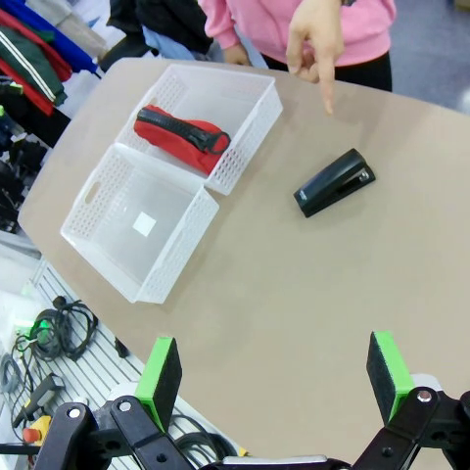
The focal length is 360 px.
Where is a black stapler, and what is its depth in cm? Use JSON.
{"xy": [350, 173], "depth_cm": 47.1}
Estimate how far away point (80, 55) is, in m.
1.69
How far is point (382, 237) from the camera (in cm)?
47.2
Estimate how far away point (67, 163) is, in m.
0.86
